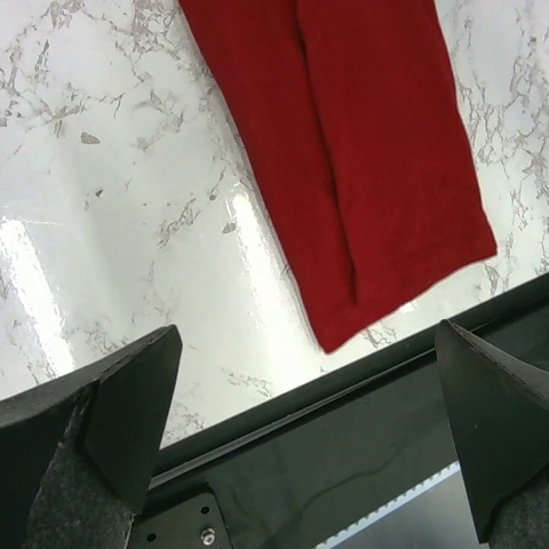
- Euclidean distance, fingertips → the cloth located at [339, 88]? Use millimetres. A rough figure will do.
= 234
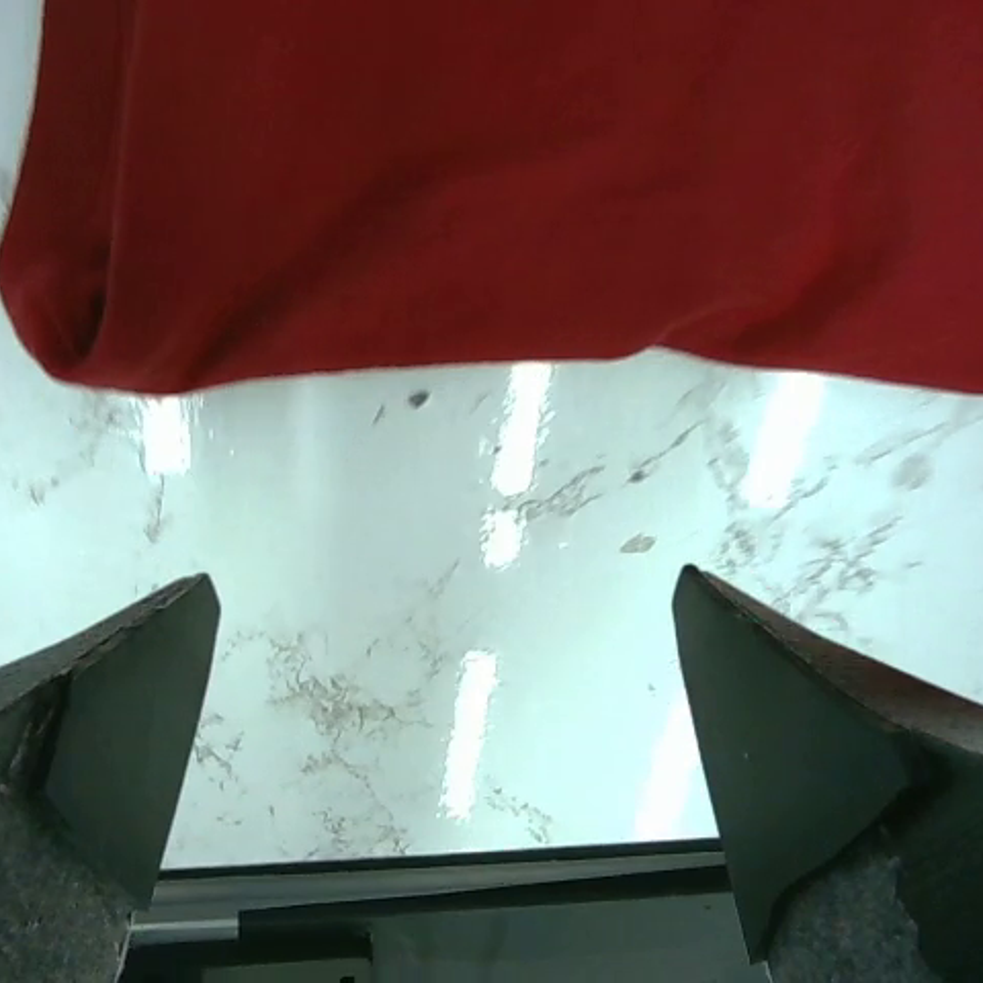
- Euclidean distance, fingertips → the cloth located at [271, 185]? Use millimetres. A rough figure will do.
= 100
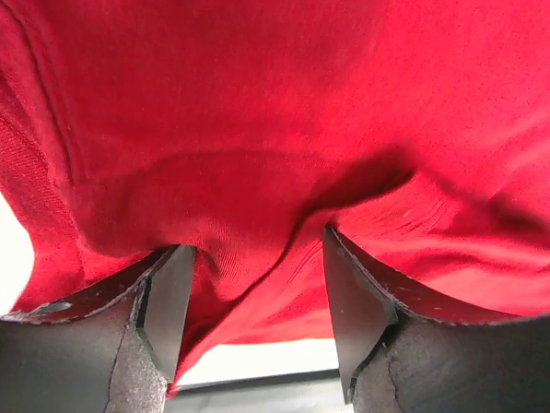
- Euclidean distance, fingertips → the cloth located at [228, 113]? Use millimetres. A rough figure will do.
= 57
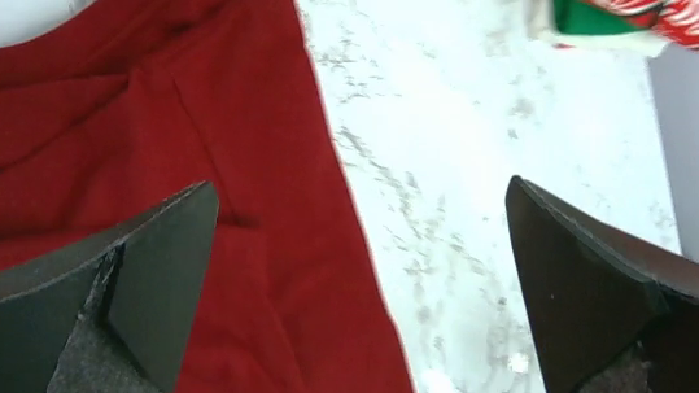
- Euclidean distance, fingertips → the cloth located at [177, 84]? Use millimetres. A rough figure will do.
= 156
